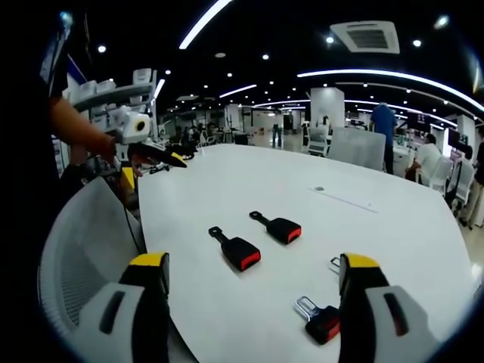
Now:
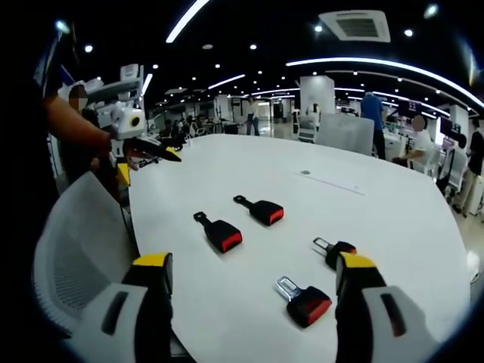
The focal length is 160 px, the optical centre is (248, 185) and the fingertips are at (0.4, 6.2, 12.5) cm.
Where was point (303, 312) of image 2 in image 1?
[323, 331]
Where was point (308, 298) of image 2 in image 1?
[328, 318]
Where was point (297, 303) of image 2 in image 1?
[316, 322]
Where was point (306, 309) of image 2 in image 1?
[326, 328]
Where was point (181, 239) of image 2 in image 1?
[196, 253]
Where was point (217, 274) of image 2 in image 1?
[234, 292]
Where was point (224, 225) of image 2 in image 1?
[242, 243]
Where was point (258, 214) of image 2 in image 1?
[275, 232]
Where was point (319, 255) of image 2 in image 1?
[336, 274]
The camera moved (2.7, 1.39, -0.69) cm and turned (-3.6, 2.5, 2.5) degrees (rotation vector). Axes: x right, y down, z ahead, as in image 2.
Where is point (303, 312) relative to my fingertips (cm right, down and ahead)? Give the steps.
Match in image 1: (323, 331)
Lens distortion: too large to triangulate
Depth ≈ 13.9 cm
Right of the camera ≈ 6.8 cm
Down from the camera ≈ 15.5 cm
From the fingertips = (right, down, depth) − fingertips = (6.8, 15.5, 13.9) − (0.4, 6.2, 12.5) = (6.4, 9.3, 1.4) cm
Would the fingertips close on that exact spot? no
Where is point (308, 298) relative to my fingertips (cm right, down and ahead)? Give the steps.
Match in image 1: (328, 318)
Lens distortion: too large to triangulate
Depth ≈ 15.7 cm
Right of the camera ≈ 7.8 cm
Down from the camera ≈ 14.6 cm
From the fingertips = (right, down, depth) − fingertips = (7.8, 14.6, 15.7) − (0.4, 6.2, 12.5) = (7.4, 8.4, 3.2) cm
Would the fingertips close on that exact spot? no
